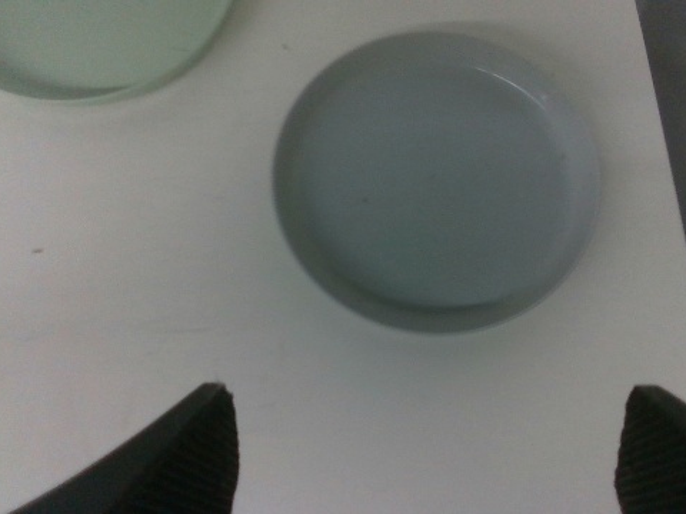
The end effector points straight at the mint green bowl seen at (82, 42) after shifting 207 millimeters left and 55 millimeters up.
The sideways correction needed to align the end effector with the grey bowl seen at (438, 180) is 18 millimeters right.
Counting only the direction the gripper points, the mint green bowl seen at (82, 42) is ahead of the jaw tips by 332 millimeters.
